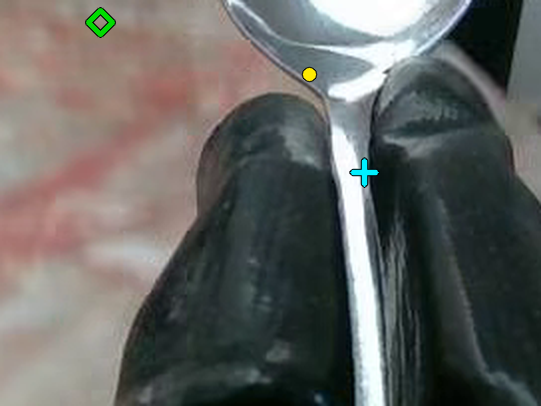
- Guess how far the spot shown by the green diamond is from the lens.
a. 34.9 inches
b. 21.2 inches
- b
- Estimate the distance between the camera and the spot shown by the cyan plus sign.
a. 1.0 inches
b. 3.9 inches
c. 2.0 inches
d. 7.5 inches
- b
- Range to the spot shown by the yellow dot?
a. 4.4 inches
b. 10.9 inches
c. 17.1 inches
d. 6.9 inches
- a
